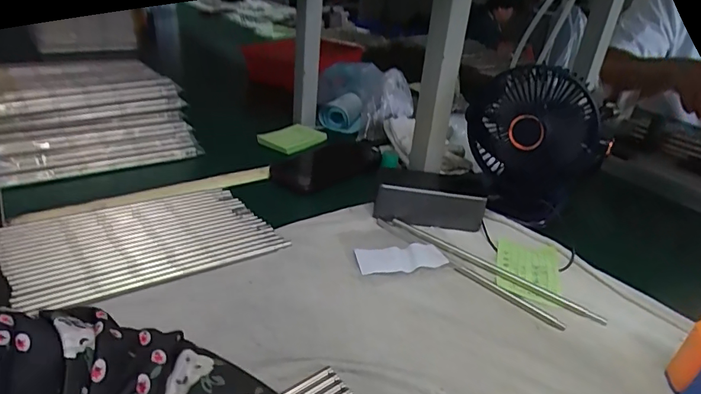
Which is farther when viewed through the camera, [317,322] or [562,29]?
[562,29]

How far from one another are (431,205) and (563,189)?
16.9 centimetres

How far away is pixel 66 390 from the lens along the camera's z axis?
0.186 meters

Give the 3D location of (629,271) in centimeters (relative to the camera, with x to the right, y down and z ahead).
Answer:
(50.0, 13.3, 83.9)

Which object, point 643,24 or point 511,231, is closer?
point 511,231

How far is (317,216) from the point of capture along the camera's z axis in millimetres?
570

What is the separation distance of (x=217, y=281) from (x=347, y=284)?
0.412 feet

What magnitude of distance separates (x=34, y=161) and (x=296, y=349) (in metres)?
0.473

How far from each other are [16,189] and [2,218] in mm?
90

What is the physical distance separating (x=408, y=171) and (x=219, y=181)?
0.263 metres

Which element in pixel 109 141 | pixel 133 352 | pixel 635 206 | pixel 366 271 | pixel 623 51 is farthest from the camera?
pixel 623 51

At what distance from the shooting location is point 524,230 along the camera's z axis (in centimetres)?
57.3

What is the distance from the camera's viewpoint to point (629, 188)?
79.7cm

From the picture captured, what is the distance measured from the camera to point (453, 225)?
0.579 m

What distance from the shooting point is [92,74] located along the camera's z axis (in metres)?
0.743

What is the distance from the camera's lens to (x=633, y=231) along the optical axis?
2.687 feet

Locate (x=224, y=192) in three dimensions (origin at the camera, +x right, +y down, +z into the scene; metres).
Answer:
(-0.164, -0.006, 0.611)

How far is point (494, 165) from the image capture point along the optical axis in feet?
2.095

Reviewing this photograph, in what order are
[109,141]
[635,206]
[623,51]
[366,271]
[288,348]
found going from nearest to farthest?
1. [288,348]
2. [366,271]
3. [109,141]
4. [635,206]
5. [623,51]

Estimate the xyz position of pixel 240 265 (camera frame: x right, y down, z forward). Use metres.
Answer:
(-0.112, 0.071, 0.478)

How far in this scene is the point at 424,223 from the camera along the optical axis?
0.582 metres

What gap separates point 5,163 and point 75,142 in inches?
3.47

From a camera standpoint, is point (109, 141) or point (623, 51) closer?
point (109, 141)
